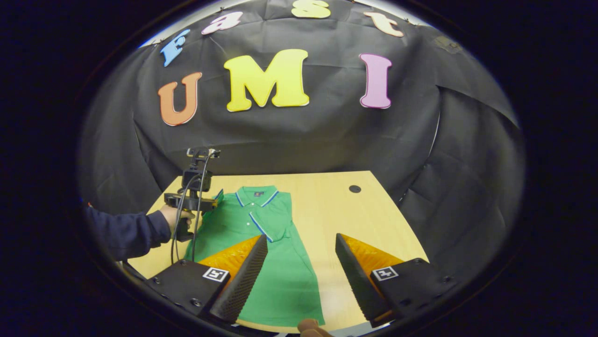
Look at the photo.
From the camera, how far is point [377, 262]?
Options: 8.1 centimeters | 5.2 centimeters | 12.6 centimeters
8.1 centimeters
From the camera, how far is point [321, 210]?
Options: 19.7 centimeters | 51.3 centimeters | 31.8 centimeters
51.3 centimeters
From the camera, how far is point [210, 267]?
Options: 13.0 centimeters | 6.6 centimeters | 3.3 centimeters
6.6 centimeters
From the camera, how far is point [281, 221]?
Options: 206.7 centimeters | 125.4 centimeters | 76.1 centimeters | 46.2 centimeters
46.2 centimeters
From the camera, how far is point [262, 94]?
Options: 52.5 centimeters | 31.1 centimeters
52.5 centimeters
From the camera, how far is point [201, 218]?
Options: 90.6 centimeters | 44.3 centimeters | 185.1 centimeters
44.3 centimeters
